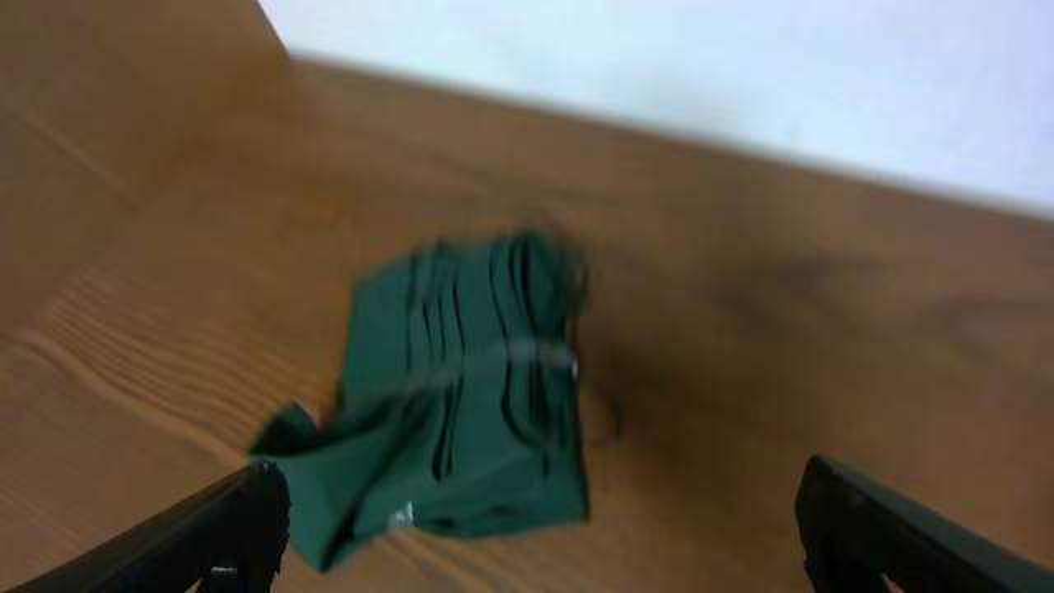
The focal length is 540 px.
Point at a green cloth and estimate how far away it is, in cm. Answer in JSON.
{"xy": [445, 455], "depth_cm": 26.9}
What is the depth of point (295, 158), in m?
0.474
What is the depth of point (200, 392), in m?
0.363
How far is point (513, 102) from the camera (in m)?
0.473
